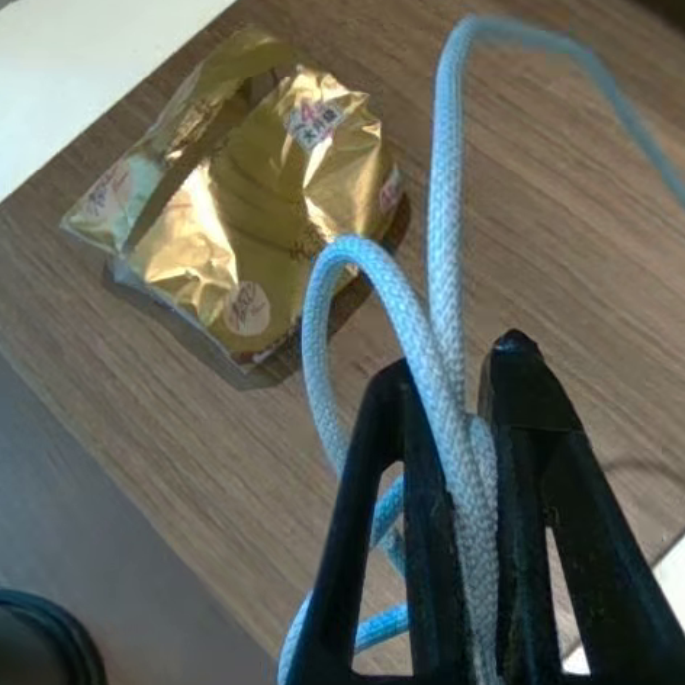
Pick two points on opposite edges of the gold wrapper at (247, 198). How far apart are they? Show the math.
Actual size ~ 13.0 cm
Edges: (159, 298), (346, 87)
Size in the image = sqrt((346 - 159)**2 + (298 - 87)**2) = 282 px
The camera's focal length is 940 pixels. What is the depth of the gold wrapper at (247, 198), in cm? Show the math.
Depth = focal length * actual size / size in the image = 940 * 13.0 / 282 = 43.3 cm
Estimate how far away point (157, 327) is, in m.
0.464
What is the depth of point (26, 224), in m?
0.494
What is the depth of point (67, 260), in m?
0.484
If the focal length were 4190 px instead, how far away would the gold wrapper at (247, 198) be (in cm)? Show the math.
Depth = focal length * actual size / size in the image = 4190 * 13.0 / 282 = 193.2 cm
